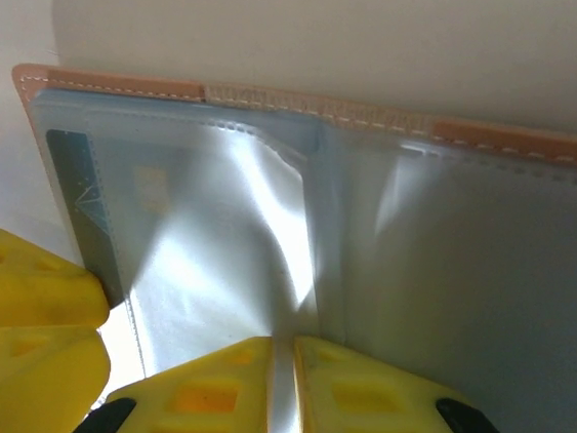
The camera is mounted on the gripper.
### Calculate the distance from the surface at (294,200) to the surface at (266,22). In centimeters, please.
About 3.0 cm

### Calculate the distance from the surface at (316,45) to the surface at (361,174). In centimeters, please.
About 2.2 cm

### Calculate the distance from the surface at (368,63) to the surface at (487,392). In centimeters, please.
About 6.0 cm

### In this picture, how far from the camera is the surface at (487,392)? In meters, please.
About 0.071 m

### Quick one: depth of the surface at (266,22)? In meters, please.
About 0.066 m

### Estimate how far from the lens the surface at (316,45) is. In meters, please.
About 0.064 m

